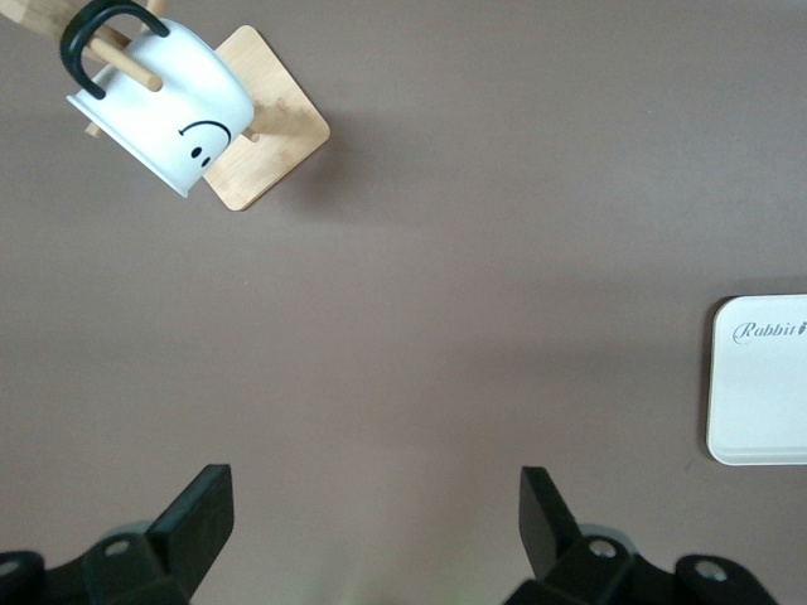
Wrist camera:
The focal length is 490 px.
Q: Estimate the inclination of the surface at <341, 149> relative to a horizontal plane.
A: 0 deg
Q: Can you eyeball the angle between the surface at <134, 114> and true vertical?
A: 75 deg
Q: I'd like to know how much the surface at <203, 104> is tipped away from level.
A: 47 deg
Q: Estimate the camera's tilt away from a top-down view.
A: 9 deg
